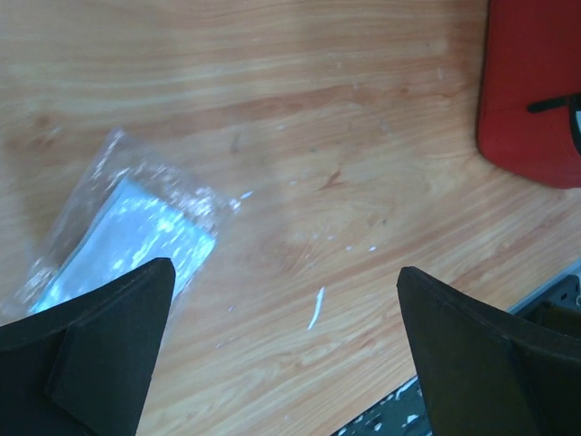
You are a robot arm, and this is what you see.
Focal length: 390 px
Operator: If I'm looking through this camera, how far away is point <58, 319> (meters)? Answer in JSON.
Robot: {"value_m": 0.086}
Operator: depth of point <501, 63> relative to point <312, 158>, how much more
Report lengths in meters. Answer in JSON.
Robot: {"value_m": 0.075}
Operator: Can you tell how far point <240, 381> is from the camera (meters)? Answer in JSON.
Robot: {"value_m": 0.275}
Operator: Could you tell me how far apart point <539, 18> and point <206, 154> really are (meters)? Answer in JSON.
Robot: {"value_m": 0.317}
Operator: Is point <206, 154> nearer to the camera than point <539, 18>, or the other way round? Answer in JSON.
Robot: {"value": "point <206, 154>"}
